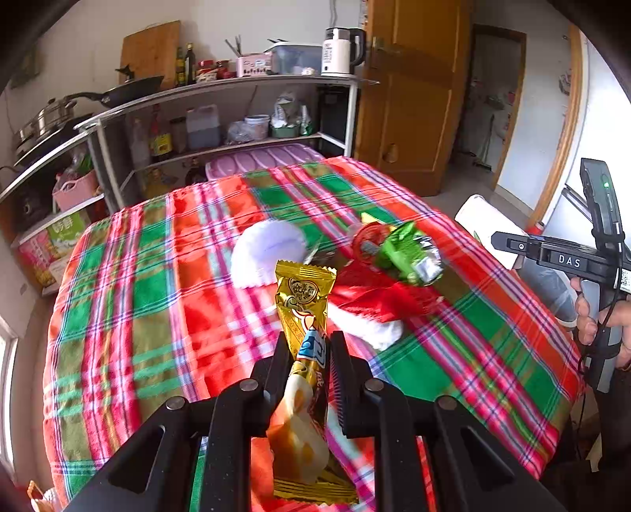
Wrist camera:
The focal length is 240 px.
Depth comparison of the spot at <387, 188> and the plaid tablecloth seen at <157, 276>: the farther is the spot at <387, 188>.
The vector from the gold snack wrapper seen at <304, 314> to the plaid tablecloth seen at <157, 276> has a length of 20.7 centimetres.
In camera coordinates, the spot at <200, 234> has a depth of 27.9 centimetres.
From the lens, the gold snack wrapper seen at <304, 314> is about 10.5 centimetres away.
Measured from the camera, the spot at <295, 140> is 116.2 centimetres away.
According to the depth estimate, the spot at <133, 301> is 20.0 centimetres from the camera.
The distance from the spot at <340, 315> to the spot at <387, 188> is 29.8 centimetres.
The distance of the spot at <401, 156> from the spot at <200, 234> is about 133.4 centimetres.
